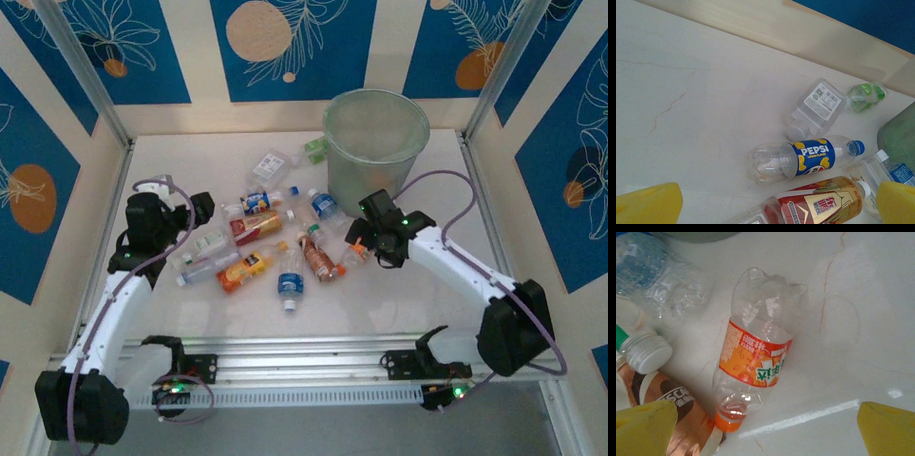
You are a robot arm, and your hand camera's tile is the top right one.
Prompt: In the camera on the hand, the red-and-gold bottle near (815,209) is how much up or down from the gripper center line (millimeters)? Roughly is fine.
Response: Jog 146 millimeters down.

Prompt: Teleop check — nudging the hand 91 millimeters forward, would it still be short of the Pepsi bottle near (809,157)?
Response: yes

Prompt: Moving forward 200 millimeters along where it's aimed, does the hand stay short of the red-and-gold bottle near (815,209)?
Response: no

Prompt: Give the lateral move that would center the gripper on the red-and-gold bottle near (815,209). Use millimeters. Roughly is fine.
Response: Just about 50 millimeters to the right.

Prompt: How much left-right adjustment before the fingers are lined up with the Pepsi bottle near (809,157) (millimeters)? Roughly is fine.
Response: 51 millimeters to the right, approximately.

